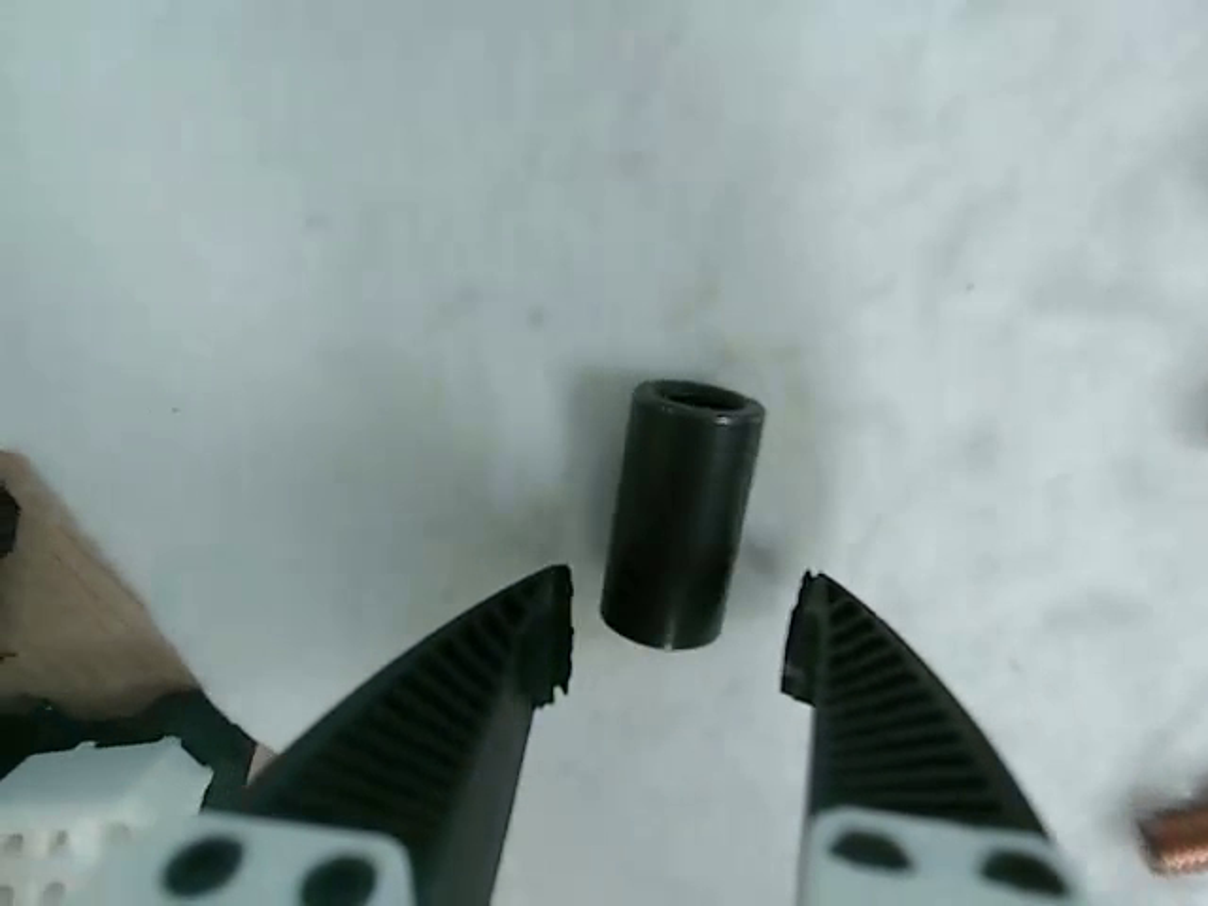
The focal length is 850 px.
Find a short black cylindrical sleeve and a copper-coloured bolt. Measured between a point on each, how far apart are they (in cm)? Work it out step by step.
Short black cylindrical sleeve: pixel (684, 499), depth ≈ 10.8 cm
Copper-coloured bolt: pixel (1173, 835), depth ≈ 12.6 cm
Difference in the image plane ≈ 9.0 cm
Depth difference = 12.6 - 10.8 = 1.8 cm
Total distance = sqrt(difference in the image plane^2 + depth difference^2) = sqrt(9.0^2 + 1.8^2) = 9.2 cm
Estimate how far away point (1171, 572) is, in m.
0.119
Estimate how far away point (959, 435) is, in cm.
11.6
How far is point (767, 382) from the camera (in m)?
0.116
